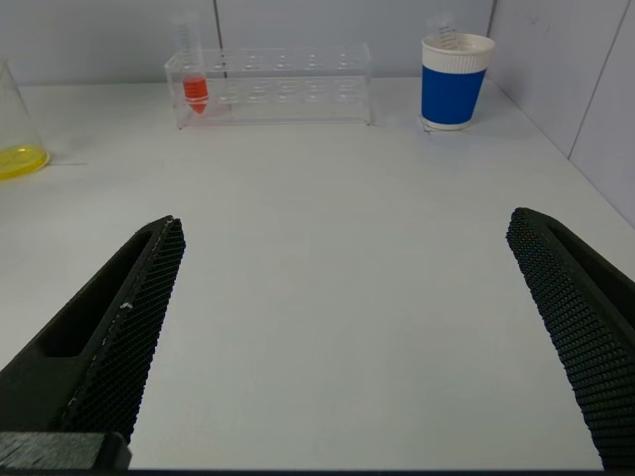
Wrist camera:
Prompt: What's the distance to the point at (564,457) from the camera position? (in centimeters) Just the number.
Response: 21.0

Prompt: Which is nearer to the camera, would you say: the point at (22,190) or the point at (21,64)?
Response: point at (22,190)

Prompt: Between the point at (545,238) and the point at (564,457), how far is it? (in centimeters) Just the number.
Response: 16.5

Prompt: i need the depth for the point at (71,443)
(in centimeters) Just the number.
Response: 6.1

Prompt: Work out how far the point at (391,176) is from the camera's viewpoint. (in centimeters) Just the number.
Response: 42.7

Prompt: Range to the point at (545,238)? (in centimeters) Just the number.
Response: 10.4

